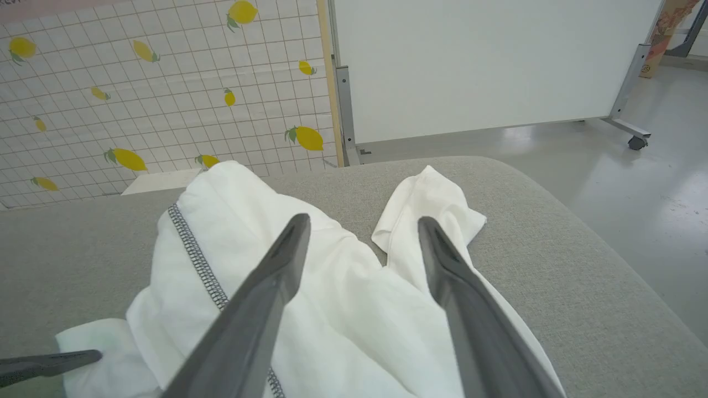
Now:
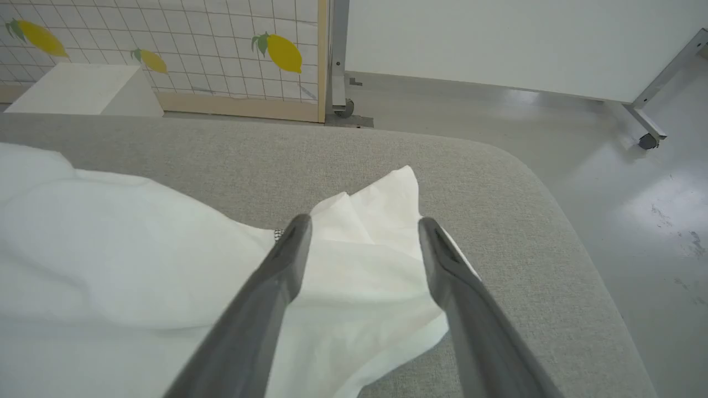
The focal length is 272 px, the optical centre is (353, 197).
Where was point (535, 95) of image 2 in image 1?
[525, 129]
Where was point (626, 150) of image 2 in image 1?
[621, 155]
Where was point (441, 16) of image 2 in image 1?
[422, 89]
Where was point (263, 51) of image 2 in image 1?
[293, 139]
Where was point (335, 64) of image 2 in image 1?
[347, 140]
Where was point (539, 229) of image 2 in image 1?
[519, 193]
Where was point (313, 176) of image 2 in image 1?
[352, 187]
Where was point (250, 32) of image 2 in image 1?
[283, 128]
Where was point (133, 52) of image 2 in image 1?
[196, 158]
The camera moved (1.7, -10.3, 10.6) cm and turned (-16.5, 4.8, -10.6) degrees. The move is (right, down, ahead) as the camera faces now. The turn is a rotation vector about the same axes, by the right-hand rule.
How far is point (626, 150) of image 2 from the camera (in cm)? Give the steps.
Same point in image 1: (621, 155)
Lens distortion: too large to triangulate
Depth by eye: about 91.5 cm
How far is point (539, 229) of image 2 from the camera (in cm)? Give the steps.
Same point in image 1: (519, 193)
Lens distortion: small
With the camera's turn undone = (519, 193) rotated by (16.5, -4.8, 10.6) degrees = (499, 143)
Parallax in y = 143 - 229 = -86 px
Pixels from centre = 143 - 197 = -54 px
Depth = (focal length * move down - pixels from centre * move ahead) / parallax = (272 * (-10.3) - (-54) * 10.6) / (-86) = (-2801.6 - (-572.4)) / (-86) = -2229.2 / (-86) = 25.9 cm
